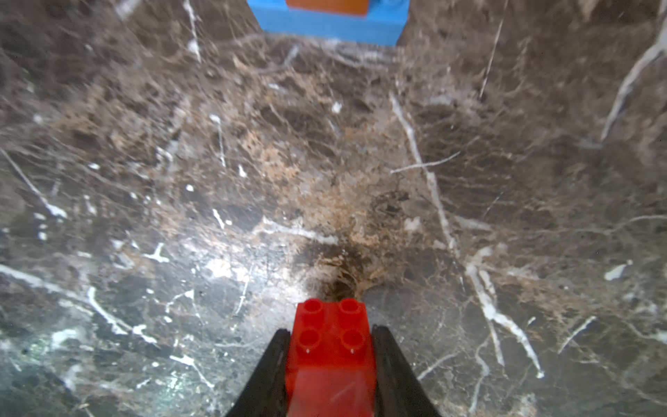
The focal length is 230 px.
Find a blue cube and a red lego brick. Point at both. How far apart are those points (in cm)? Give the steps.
Blue cube: at (376, 28), depth ≈ 9.9 cm
Red lego brick: at (330, 377), depth ≈ 7.8 cm
Gap in the image plane ≈ 12.5 cm
Depth gap = 9.9 - 7.8 = 2.1 cm
Total distance = √(gap in the image plane² + depth gap²) = √(12.5² + 2.1²) = 12.7 cm
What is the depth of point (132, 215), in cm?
12.8
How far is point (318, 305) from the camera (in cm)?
10.2
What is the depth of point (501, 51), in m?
0.111
